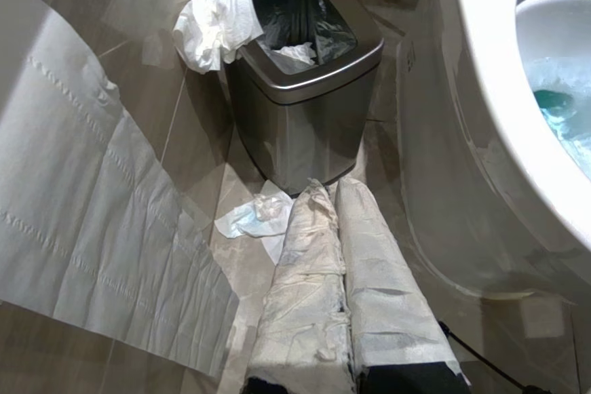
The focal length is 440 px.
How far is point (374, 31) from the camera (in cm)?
58.0
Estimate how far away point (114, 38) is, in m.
0.407
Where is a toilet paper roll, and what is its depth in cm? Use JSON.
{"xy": [17, 206], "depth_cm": 14.6}
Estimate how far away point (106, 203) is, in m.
0.201
